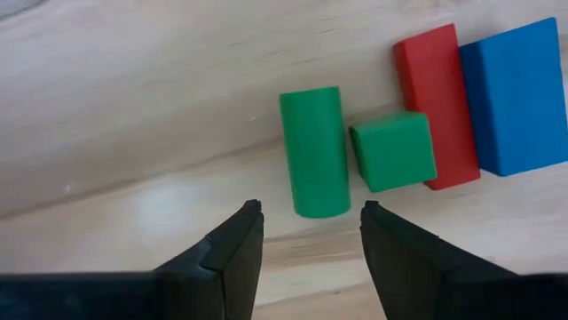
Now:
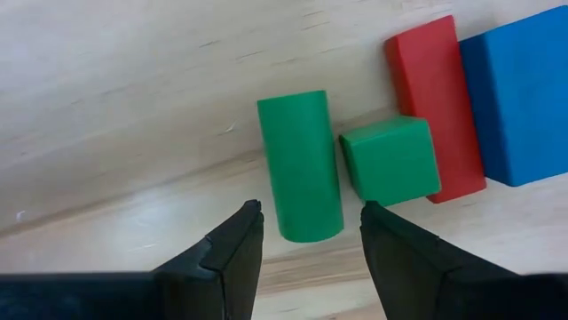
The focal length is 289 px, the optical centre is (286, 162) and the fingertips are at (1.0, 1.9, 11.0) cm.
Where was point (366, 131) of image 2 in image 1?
[373, 123]
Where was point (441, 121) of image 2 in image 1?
[440, 116]
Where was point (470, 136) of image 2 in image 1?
[466, 131]
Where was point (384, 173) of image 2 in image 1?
[387, 160]
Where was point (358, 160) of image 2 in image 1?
[365, 148]
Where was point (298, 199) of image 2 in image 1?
[311, 180]
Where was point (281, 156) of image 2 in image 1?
[299, 142]
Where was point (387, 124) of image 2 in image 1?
[392, 118]
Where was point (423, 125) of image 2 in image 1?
[423, 119]
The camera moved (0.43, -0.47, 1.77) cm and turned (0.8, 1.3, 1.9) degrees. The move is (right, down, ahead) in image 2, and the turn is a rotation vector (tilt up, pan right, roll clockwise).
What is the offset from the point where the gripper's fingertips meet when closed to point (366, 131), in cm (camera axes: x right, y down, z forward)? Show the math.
Match in image 1: (373, 123)
Lens distortion: small
Without the rotation = (373, 123) rotated by (-0.8, -1.3, -1.9) degrees = (364, 125)
Shift in y = 125 - 131 = -6 px, too small to triangulate
Estimated depth: about 12.3 cm
Right of the camera = (x - centre x) * depth / focal length = (366 - 286) * 12.3 / 289 = 3.4 cm
Down from the camera = (y - centre y) * depth / focal length = (131 - 162) * 12.3 / 289 = -1.3 cm
Offset = (right, down, depth) - fingertips = (3.4, -1.3, 12.3) - (1.0, 1.9, 11.0) = (2.4, -3.2, 1.3) cm
Between the fingers? no
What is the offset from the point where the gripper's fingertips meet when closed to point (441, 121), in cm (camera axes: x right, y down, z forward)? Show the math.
Match in image 1: (440, 116)
Lens distortion: small
Without the rotation = (440, 116) rotated by (-0.8, -1.3, -1.9) degrees = (430, 116)
Shift in x = 430 - 441 = -11 px
Pixels from centre = 430 - 286 = 144 px
Depth = (focal length * move right - pixels from centre * move ahead) / shift = (289 * 0.43 - 144 * 1.77) / (-11) = (124.27 - 254.88) / (-11) = -130.61 / (-11) = 11.9 cm
Right of the camera = (x - centre x) * depth / focal length = (441 - 286) * 11.9 / 289 = 6.4 cm
Down from the camera = (y - centre y) * depth / focal length = (121 - 162) * 11.9 / 289 = -1.7 cm
Offset = (right, down, depth) - fingertips = (6.4, -1.7, 11.9) - (1.0, 1.9, 11.0) = (5.4, -3.6, 0.9) cm
Between the fingers? no
